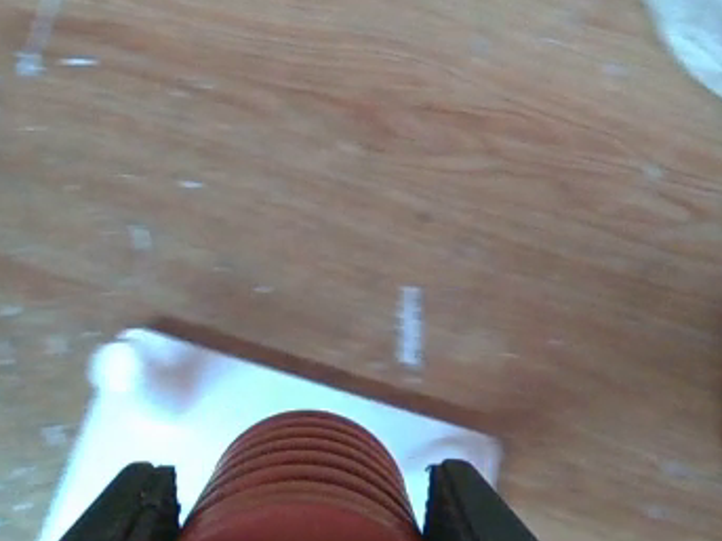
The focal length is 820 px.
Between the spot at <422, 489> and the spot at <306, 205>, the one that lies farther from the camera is the spot at <306, 205>.
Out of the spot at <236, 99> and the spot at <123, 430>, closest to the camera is the spot at <123, 430>.
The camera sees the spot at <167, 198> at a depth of 284 mm.
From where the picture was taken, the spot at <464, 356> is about 272 mm away.
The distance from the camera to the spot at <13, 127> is 289 mm.
